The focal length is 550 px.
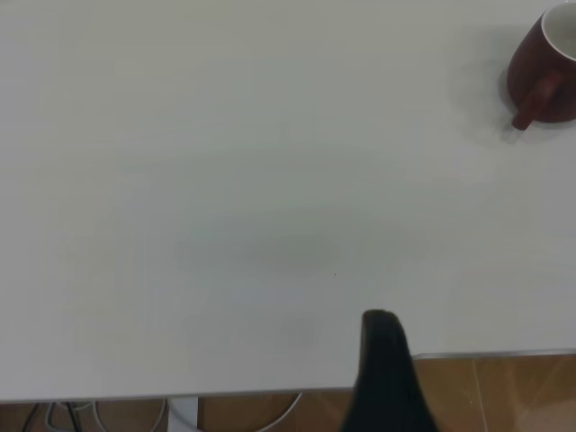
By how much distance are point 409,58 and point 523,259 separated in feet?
0.790

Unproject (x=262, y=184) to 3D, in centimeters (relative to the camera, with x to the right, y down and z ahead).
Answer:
(-3.0, -3.7, 52.3)

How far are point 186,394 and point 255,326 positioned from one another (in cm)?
7.6

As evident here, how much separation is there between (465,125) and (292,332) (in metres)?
0.271

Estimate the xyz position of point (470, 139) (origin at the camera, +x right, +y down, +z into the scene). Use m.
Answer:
(0.173, -0.082, 0.546)

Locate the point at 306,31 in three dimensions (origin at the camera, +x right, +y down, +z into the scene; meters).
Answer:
(0.013, -0.207, 0.601)

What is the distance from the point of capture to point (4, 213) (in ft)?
1.663

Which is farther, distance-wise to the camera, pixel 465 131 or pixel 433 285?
pixel 465 131

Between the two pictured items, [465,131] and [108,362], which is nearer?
[108,362]

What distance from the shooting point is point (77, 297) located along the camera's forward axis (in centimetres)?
47.5

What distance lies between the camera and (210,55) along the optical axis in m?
0.586

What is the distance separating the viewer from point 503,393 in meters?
1.157

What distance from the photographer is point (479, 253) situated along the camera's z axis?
0.495 metres

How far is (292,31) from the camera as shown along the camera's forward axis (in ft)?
1.971

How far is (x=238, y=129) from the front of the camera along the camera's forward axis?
1.798 feet

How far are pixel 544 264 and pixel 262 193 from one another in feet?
0.853

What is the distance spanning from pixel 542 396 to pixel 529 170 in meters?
0.804

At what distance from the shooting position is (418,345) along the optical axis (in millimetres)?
461

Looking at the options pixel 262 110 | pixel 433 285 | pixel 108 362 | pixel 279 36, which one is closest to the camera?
pixel 108 362

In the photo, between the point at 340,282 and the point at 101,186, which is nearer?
the point at 340,282

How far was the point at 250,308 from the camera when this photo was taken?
472mm

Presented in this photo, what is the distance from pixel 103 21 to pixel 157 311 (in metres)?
0.336

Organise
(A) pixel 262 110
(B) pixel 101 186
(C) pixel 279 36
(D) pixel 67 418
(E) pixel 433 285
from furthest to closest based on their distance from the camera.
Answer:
(D) pixel 67 418, (C) pixel 279 36, (A) pixel 262 110, (B) pixel 101 186, (E) pixel 433 285
